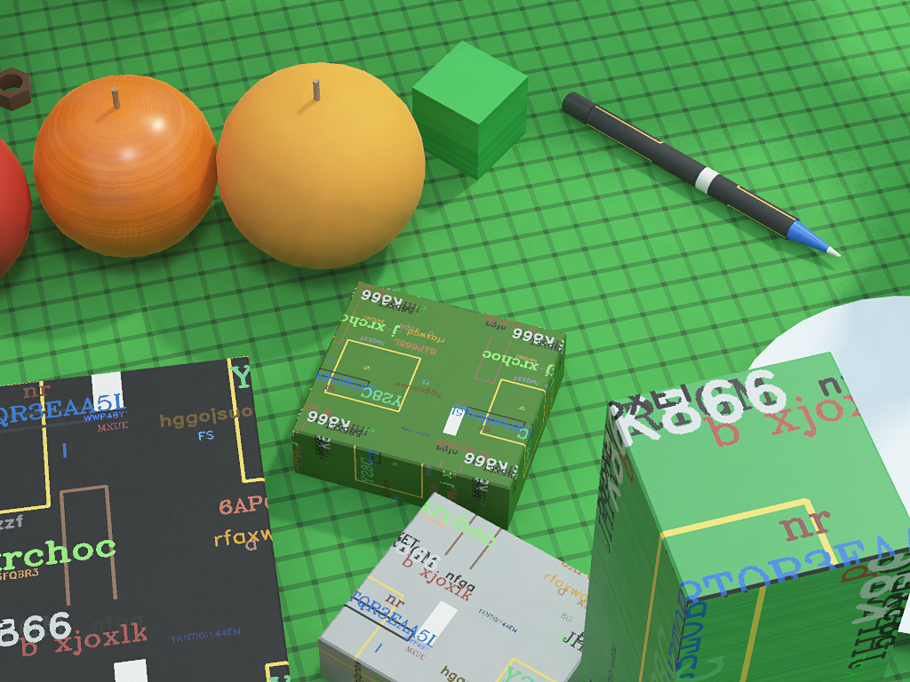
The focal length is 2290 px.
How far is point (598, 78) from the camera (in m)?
1.01
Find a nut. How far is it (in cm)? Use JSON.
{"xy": [17, 95], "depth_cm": 99.1}
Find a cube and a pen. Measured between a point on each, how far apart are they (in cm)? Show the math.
Cube: at (470, 109), depth ≈ 95.1 cm
Pen: at (692, 171), depth ≈ 96.5 cm
Gap across the image ≈ 9.7 cm
Depth gap = 96.5 - 95.1 = 1.4 cm
Straight-line distance = √(gap across the image² + depth gap²) = √(9.7² + 1.4²) = 9.8 cm
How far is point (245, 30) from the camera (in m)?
1.03
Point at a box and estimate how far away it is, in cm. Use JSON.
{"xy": [459, 608], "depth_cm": 81.1}
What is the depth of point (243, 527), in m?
0.84
